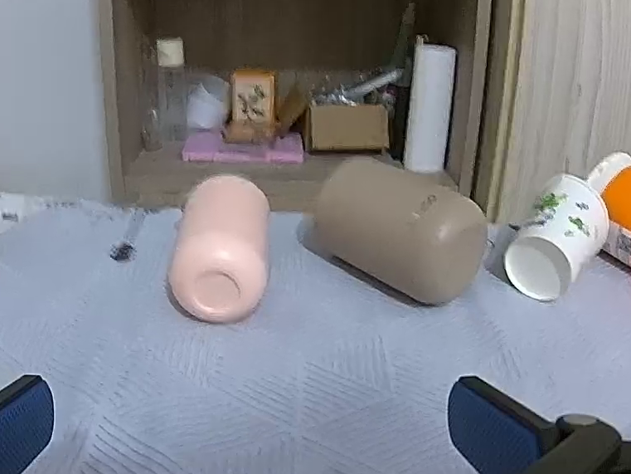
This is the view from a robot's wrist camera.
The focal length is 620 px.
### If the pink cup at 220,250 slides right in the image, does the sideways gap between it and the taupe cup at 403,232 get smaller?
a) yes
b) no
a

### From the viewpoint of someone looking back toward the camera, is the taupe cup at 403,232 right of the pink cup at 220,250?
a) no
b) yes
a

